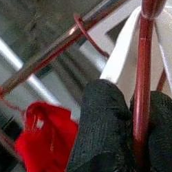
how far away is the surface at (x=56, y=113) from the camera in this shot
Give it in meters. Roughly 0.651 meters.
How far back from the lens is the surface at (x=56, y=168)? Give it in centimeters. Its depth is about 52.8 centimeters.
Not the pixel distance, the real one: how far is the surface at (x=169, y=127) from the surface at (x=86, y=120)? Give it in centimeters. Estimated: 2.1 centimeters.
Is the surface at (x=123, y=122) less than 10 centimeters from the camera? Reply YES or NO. YES.
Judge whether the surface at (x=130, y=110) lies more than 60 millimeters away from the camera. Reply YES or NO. YES.
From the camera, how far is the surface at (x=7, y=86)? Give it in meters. I'd say 0.561 meters.
